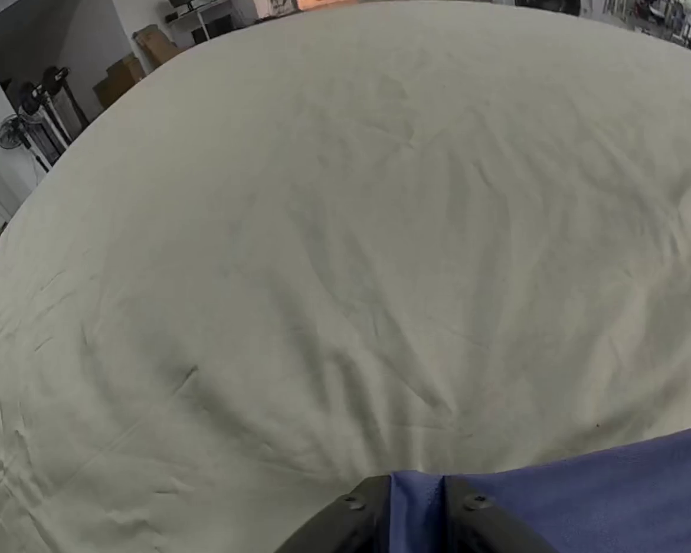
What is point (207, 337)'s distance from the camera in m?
0.140

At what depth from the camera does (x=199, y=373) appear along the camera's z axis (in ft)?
0.432

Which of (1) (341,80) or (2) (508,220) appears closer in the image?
(2) (508,220)

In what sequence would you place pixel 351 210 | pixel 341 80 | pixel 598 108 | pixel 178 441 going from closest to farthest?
pixel 178 441 < pixel 351 210 < pixel 598 108 < pixel 341 80

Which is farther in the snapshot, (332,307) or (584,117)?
(584,117)

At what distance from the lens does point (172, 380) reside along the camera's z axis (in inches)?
5.28

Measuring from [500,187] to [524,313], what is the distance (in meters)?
0.071

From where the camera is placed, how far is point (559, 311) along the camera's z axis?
11.2 cm

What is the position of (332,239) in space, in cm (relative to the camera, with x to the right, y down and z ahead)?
(-0.6, -1.7, 15.4)

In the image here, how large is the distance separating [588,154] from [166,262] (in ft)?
0.829

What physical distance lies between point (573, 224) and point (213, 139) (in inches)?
10.59

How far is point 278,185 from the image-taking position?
19.1cm

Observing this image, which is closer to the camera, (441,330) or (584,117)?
(441,330)

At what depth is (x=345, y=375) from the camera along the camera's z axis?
11.9 cm

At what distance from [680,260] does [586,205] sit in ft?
0.192

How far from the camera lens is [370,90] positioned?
0.817 ft

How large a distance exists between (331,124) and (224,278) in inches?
5.23

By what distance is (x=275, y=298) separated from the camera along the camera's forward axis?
0.142 m

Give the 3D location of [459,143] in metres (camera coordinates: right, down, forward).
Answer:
(0.063, -0.080, 0.180)

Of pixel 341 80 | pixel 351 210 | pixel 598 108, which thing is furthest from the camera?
pixel 341 80

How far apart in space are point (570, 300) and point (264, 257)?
5.36 inches

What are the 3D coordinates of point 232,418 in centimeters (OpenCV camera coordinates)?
(-4.6, 5.3, 11.9)

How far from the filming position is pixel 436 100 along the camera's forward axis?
22.0 centimetres
